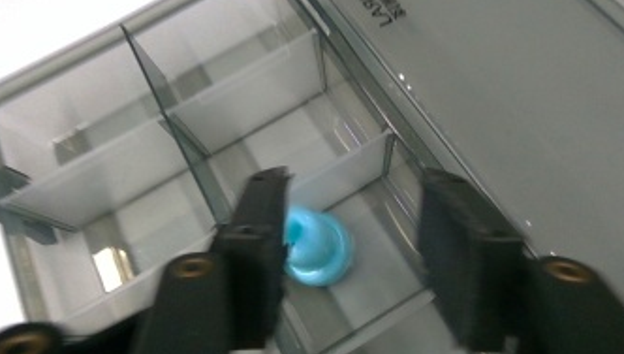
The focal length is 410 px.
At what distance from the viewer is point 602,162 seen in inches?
6.35

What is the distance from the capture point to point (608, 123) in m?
0.17

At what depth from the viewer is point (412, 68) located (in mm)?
180

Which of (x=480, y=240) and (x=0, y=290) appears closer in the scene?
(x=480, y=240)

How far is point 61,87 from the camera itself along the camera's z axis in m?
0.17

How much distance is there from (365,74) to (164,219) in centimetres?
10.3

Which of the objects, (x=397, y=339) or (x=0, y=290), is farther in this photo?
(x=0, y=290)

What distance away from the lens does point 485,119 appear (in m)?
0.17

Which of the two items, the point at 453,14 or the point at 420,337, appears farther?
the point at 453,14

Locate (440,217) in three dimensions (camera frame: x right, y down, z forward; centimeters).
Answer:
(2.8, 0.9, 8.8)

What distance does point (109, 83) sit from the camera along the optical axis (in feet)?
0.59

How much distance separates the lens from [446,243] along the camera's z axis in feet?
0.28

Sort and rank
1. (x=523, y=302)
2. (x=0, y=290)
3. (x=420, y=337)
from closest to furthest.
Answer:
1. (x=523, y=302)
2. (x=420, y=337)
3. (x=0, y=290)

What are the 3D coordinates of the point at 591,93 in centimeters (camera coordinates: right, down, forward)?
(11.8, -3.5, 17.1)

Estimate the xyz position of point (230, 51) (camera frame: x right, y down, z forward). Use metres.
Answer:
(-0.040, -0.061, 0.199)

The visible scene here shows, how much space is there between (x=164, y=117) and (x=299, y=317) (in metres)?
0.09

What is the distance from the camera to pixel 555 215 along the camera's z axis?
156 mm

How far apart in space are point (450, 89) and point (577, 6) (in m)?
0.07

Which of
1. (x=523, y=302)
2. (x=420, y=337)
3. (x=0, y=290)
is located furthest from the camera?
(x=0, y=290)

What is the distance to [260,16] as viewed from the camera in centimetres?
19.1

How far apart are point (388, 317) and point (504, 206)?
63mm

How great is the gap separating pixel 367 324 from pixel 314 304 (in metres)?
0.02

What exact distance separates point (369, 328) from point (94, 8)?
0.21m
